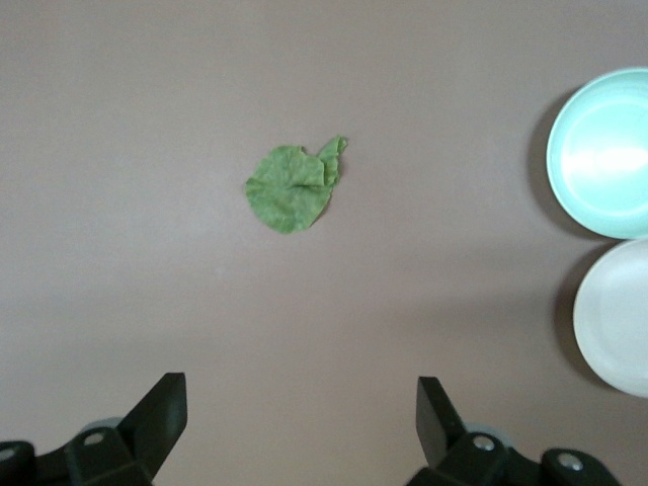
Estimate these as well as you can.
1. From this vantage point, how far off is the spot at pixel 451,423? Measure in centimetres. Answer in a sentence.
Looking through the camera, the spot at pixel 451,423 is about 12 centimetres away.
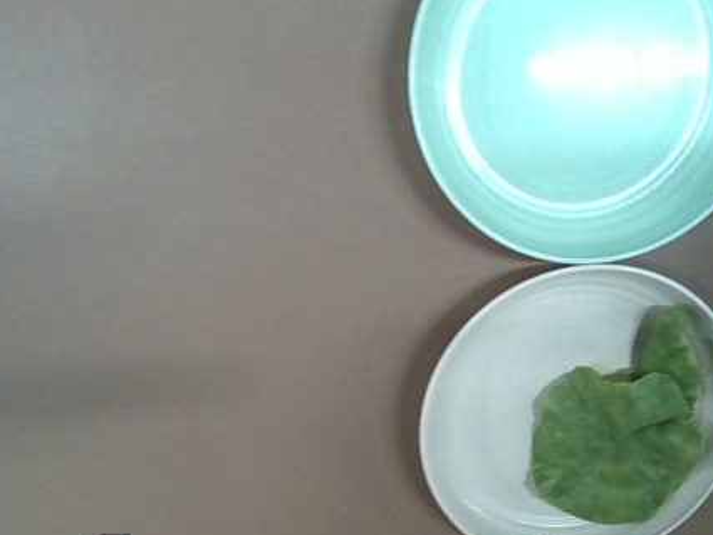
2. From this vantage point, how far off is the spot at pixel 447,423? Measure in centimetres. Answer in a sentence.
Looking through the camera, the spot at pixel 447,423 is about 40 centimetres away.
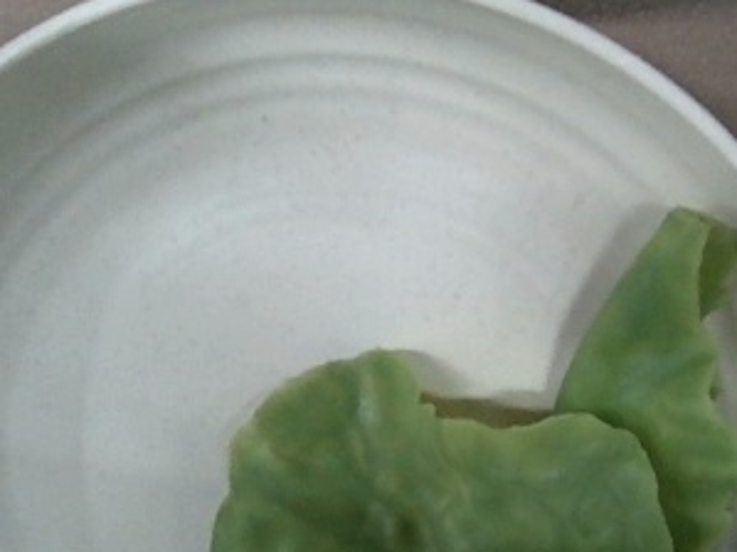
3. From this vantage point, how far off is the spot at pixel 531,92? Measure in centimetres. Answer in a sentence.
Looking through the camera, the spot at pixel 531,92 is about 17 centimetres away.
